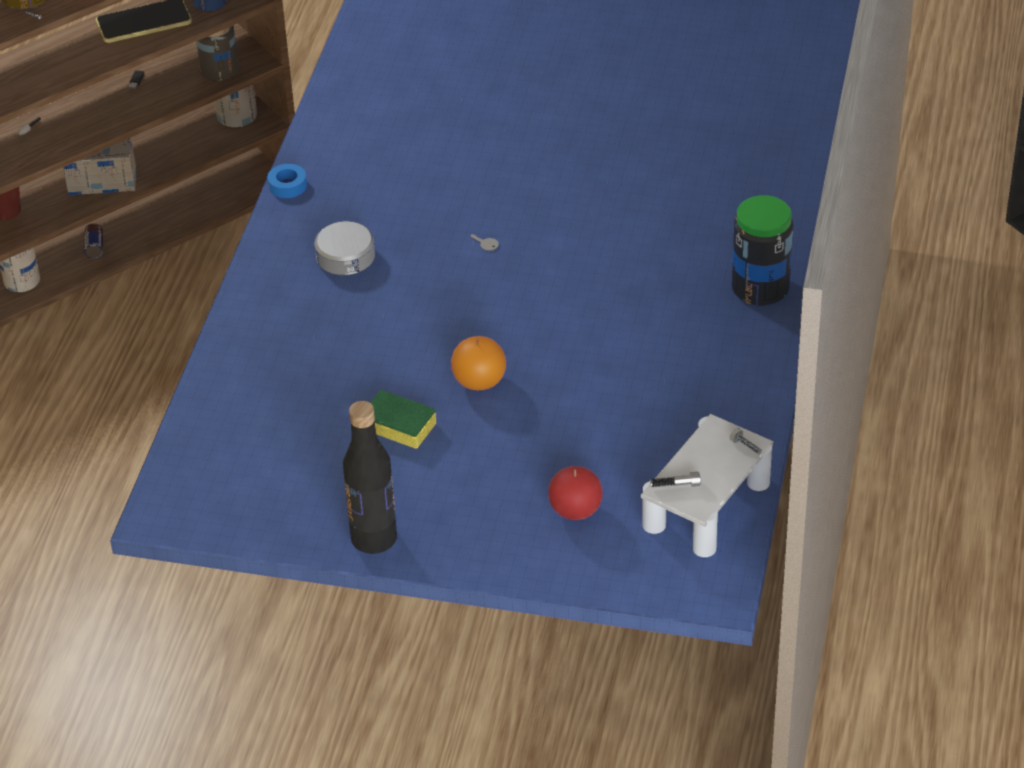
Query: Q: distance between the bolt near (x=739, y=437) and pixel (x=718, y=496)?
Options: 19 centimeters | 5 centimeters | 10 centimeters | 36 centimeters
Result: 10 centimeters
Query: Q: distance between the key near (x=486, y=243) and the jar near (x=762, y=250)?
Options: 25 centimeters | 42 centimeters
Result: 42 centimeters
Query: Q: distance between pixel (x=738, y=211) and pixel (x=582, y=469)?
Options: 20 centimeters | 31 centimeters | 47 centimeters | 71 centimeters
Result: 47 centimeters
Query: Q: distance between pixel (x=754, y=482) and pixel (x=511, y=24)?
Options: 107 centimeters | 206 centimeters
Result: 107 centimeters
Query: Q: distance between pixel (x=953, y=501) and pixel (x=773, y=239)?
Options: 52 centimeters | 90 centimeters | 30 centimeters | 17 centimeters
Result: 90 centimeters
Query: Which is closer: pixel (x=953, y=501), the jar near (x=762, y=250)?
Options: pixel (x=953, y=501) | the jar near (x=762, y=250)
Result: the jar near (x=762, y=250)
